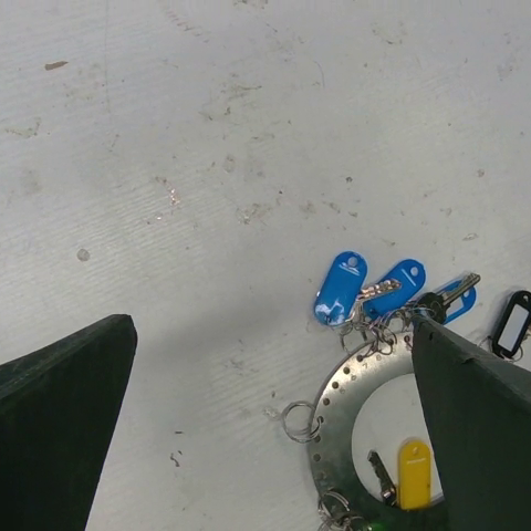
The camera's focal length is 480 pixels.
If I draw an arrow from the blue tag located at (347, 271) to the gripper, does it point right or left? left
If a scanner swept across the photo starting from its right edge, which would it reach first, the yellow tag located at (416, 453) or the black-tagged key located at (513, 323)? the black-tagged key
Which of the yellow tag located at (416, 453) or the black-tagged key located at (513, 323) could be slid left, as the camera sees it, without getting any closer to the other? the yellow tag
Suppose the blue tag located at (347, 271) moved straight down the image without any sideways drift. Would it end up in the left half of the frame? no
